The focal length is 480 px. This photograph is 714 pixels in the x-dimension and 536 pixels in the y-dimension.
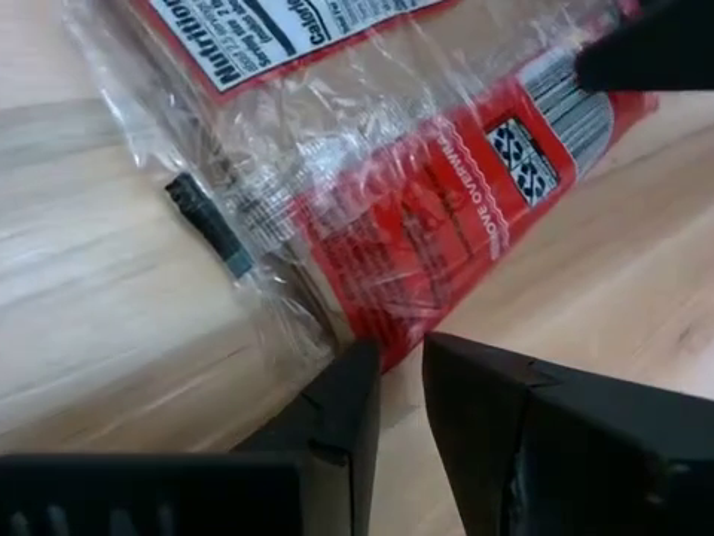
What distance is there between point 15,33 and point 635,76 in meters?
0.152

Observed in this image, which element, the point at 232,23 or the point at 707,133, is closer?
the point at 232,23

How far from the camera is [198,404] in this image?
0.287 feet

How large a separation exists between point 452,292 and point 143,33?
82mm

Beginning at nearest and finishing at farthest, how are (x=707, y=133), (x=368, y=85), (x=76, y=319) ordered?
1. (x=76, y=319)
2. (x=368, y=85)
3. (x=707, y=133)

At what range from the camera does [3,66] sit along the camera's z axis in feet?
0.265

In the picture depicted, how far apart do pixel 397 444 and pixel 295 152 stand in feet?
0.215

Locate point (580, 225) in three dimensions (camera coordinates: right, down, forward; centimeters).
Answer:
(7.3, -1.4, 15.7)

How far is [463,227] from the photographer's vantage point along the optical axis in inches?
4.40

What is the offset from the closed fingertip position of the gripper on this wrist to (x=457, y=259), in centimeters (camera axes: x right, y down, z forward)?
(1.4, -2.2, 0.1)

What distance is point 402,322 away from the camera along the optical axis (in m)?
0.103

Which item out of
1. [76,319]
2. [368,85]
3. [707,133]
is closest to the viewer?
[76,319]

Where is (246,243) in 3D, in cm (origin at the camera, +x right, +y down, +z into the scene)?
(-2.2, -0.5, 9.6)

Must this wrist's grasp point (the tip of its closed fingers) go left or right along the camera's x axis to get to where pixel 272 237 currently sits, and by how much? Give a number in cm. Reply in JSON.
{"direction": "left", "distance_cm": 2.6}

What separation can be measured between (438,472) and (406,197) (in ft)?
0.207

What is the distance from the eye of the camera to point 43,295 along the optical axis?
3.08 inches

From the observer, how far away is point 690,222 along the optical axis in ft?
0.627

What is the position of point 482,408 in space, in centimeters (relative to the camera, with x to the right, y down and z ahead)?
(1.7, 1.9, 6.5)

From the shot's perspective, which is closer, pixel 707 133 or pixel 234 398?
pixel 234 398

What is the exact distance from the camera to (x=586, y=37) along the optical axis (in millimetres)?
153

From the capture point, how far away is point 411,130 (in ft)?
0.362

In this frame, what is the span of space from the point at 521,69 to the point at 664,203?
0.309ft

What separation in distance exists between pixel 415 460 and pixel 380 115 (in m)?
0.078

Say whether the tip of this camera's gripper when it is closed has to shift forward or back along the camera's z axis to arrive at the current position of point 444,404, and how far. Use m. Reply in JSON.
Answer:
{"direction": "back", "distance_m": 0.030}

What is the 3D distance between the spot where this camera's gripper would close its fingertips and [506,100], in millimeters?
72

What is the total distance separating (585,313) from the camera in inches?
5.94
